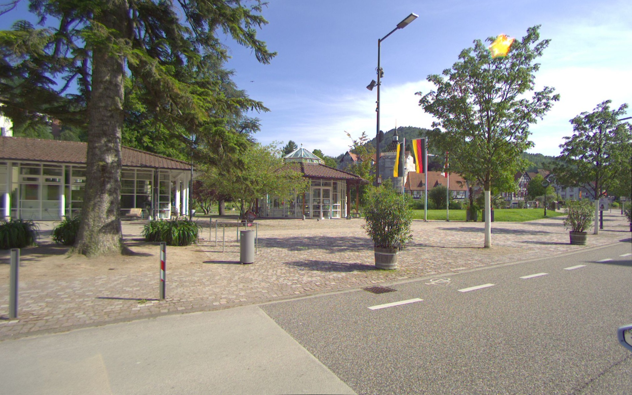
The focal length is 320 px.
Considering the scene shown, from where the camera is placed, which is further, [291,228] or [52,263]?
[291,228]

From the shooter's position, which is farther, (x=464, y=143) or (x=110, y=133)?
(x=464, y=143)

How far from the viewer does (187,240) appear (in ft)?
35.9

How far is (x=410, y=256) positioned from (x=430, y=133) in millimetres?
4364

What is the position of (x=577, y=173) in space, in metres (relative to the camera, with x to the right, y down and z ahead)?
(14.73, -1.46, 18.45)

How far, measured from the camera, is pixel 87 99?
325 inches

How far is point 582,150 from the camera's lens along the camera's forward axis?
19.7 m

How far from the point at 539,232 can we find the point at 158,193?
2325cm

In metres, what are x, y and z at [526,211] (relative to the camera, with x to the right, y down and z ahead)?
(22.48, 1.20, 35.01)

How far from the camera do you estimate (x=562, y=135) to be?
64.1 feet

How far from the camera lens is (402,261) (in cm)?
845

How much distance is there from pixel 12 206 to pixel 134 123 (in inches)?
1543

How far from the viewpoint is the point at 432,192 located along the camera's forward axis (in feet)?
156

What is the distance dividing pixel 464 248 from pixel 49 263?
37.5 ft

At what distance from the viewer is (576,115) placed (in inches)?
746

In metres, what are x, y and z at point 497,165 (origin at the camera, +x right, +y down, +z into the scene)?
(7.05, -1.30, 12.76)

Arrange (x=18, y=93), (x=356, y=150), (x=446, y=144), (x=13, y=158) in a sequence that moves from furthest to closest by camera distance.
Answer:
(x=356, y=150) → (x=13, y=158) → (x=446, y=144) → (x=18, y=93)

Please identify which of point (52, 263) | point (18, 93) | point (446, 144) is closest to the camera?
point (52, 263)

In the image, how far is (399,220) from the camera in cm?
757

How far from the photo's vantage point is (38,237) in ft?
34.8

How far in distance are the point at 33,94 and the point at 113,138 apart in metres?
2.48

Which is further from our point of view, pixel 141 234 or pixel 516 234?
pixel 516 234

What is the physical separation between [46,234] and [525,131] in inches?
673
